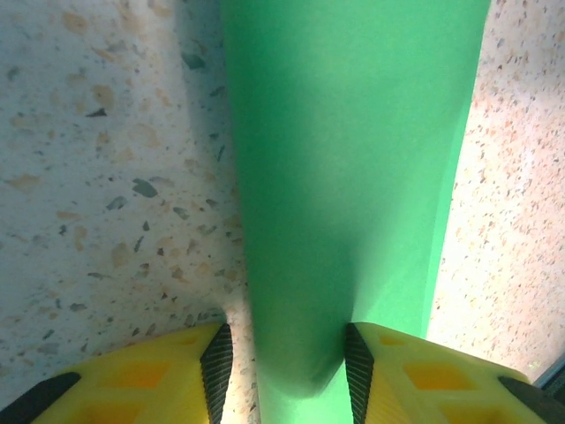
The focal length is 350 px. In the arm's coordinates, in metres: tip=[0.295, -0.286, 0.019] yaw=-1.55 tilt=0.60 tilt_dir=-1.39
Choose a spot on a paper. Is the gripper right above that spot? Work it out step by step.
Paper: at (343, 159)
Spot straight below the gripper: (287, 337)
Offset right in the image ≈ 0.010 m
Offset up in the image ≈ 0.049 m
Image right, in the arm's axes = (cos(yaw), sin(yaw)) = (cos(-1.55), sin(-1.55)) = (0.021, -1.000)
Image up, in the arm's axes = (-sin(yaw), cos(yaw)) = (1.000, 0.021)
Move = offset right · image right + offset up · image up = 0.010 · (0.021, -1.000) + 0.049 · (1.000, 0.021) = (0.049, -0.009) m
New position = tip + move = (0.295, -0.286) + (0.049, -0.009) = (0.344, -0.295) m
Length of the move = √(0.049² + (-0.009)²) = 0.050 m
Lined up (within 0.02 m)? 0.050 ≥ 0.02, so no
